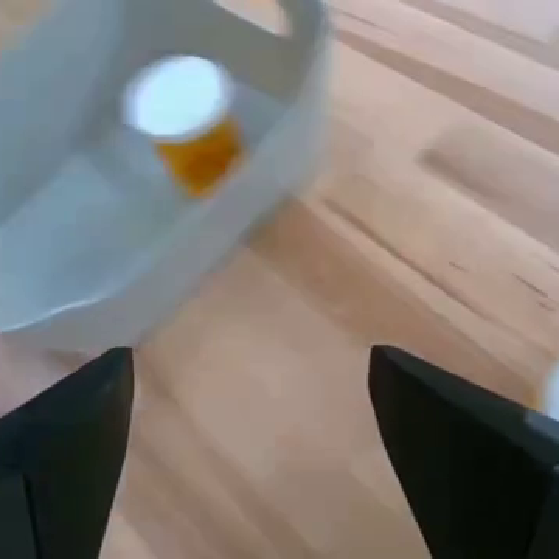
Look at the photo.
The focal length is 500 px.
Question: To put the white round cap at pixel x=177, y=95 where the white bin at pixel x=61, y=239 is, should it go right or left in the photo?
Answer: left

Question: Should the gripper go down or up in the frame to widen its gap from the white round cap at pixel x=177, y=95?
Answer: down

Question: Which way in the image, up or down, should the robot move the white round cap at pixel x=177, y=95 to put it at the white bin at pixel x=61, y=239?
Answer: down

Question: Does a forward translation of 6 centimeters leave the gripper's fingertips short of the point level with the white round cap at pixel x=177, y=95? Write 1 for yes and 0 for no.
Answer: 1

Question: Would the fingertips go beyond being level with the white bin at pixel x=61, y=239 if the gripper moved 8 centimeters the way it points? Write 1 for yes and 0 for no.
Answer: 0

